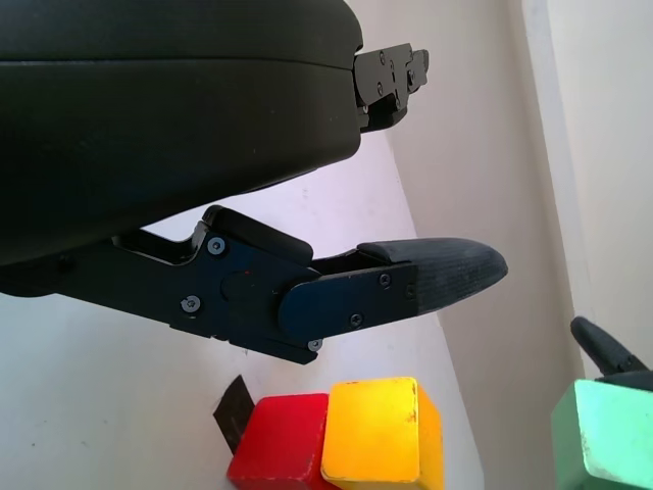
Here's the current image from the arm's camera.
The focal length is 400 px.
- camera to the spot at pixel (292, 377) distance pls
[centimeters] Roughly is fine. Tell me briefly.
- Maybe 24 cm.
- So how far away from us is the red block at (281, 445) in this picture (centimeters)? Roughly is fine. Tell me briefly.
- About 19 cm.
- Which sits in front relative to the camera, the spot at pixel (97, 329) or the spot at pixel (394, 403)? Tell me briefly.
- The spot at pixel (97, 329), it seems.
- Which has the lower depth value, the spot at pixel (69, 442) or the spot at pixel (122, 339)? Tell me briefly.
- The spot at pixel (69, 442) is the nearer one.
- Next, the distance between the red block at (281, 445) and the spot at pixel (292, 377). [centimeters] Roughly is fine. Tell me briefly.
- That's roughly 6 cm.
- Give me the depth of the spot at pixel (414, 404). [centimeters] Roughly is fine. Tell me briefly.
- Estimated at 18 cm.
- So how far is the spot at pixel (414, 404) from the spot at pixel (122, 339) (centimeters)? Roughly is fine. Tell me briefly.
- Around 13 cm, point to point.
